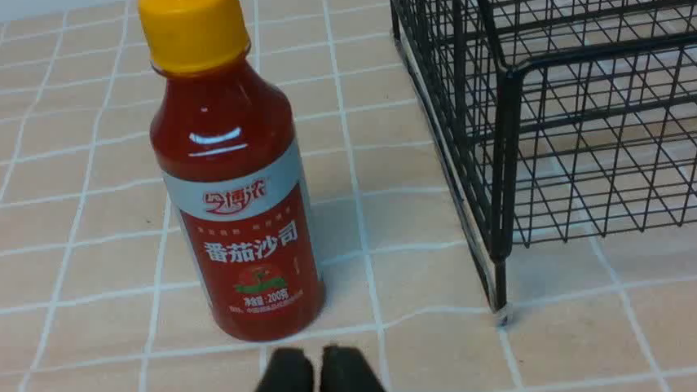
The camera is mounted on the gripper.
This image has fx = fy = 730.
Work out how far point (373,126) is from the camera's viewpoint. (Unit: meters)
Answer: It's 0.403 m away.
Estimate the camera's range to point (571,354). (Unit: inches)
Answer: Point (571,354) sits about 11.0 in away.
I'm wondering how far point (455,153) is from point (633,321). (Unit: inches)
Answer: Straight line: 3.9 in.
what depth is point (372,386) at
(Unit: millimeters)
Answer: Somewhere near 99 mm.
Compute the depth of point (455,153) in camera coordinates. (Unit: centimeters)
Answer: The depth is 32.8 cm.
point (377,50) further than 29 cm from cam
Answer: Yes
